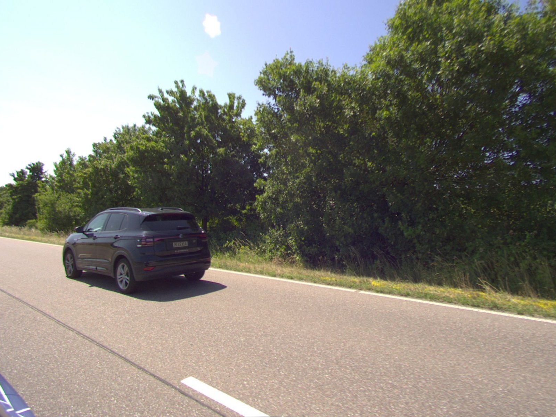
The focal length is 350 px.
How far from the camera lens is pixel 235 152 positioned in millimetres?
15729

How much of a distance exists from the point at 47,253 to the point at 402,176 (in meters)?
13.2

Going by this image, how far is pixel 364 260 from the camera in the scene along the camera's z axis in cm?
984

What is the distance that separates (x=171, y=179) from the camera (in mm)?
14665

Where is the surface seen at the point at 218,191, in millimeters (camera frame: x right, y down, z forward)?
(-2856, -763, 16567)

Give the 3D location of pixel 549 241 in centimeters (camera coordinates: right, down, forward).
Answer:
(598, 71, 777)

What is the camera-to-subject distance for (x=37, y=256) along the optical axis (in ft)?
40.5

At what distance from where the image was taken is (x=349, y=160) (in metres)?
9.81

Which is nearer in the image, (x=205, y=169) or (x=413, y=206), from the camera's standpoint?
(x=413, y=206)

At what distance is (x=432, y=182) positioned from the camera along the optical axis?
8.51m

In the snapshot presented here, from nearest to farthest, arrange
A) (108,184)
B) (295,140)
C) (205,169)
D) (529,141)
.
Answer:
(529,141), (295,140), (205,169), (108,184)

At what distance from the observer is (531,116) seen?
7.09 m

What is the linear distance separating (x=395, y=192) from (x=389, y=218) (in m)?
1.14

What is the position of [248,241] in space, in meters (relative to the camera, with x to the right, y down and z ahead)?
(-0.44, 0.49, 5.25)

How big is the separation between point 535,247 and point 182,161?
12449 mm

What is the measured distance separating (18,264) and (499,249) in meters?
13.3

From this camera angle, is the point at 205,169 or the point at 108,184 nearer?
the point at 205,169

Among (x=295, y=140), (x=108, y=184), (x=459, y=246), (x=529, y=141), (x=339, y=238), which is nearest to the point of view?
(x=529, y=141)

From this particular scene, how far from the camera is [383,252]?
9.50 meters

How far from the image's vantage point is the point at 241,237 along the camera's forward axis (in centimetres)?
506

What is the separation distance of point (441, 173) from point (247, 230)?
5.81m

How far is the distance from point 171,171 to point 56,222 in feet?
58.0

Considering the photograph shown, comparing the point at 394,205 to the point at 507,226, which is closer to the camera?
the point at 507,226
